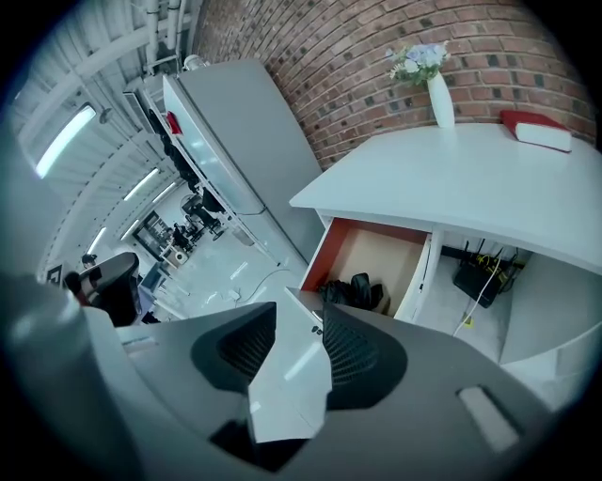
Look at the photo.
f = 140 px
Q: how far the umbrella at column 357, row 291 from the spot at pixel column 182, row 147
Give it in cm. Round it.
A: 135
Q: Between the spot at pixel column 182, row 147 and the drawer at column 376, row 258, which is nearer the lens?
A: drawer at column 376, row 258
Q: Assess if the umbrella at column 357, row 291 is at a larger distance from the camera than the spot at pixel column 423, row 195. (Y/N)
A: Y
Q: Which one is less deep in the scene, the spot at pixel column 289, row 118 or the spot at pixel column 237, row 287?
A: spot at pixel column 289, row 118
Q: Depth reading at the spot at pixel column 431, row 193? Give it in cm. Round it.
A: 17
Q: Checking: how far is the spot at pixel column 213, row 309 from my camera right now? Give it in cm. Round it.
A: 138
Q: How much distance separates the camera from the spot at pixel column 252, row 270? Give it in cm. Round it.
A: 159
